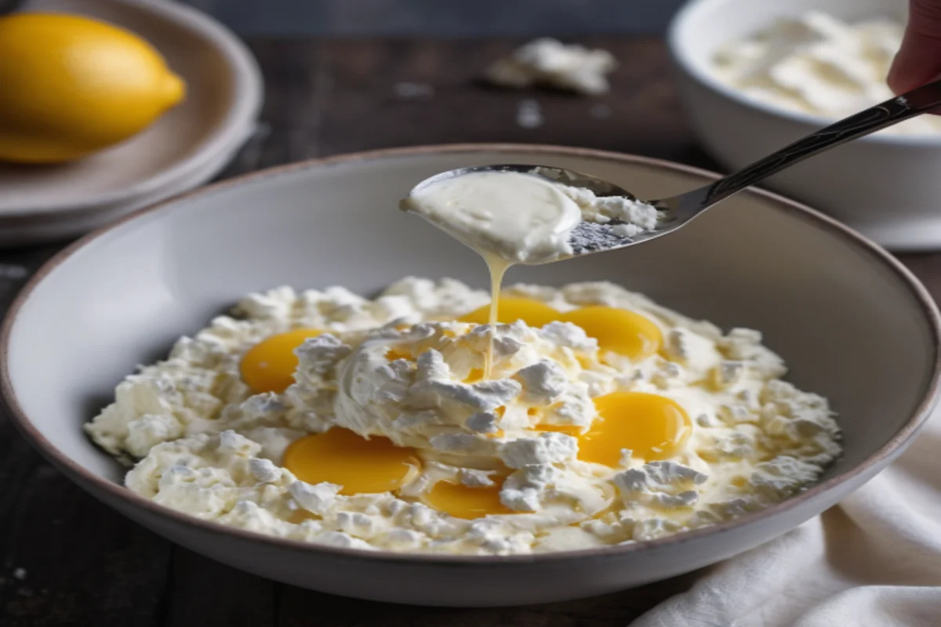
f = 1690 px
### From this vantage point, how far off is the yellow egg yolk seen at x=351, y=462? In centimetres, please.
I'd estimate 42.8cm.

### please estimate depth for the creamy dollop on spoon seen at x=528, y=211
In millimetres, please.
Approximately 444mm.

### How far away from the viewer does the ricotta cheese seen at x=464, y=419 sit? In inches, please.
Close to 16.5in.

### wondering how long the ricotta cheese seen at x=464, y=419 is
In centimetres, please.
It comes to about 18.9cm.

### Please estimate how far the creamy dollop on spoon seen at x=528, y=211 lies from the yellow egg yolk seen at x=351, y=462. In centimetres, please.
I get 8.1cm.

